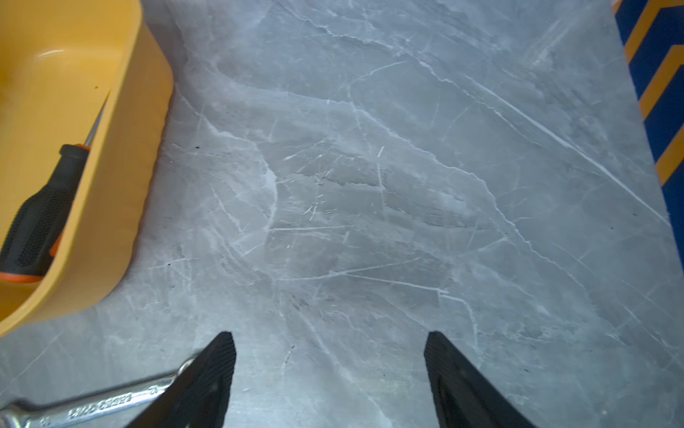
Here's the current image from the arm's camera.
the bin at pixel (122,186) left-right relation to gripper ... Left
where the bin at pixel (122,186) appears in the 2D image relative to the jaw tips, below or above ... Above
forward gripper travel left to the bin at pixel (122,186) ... 0.10 m
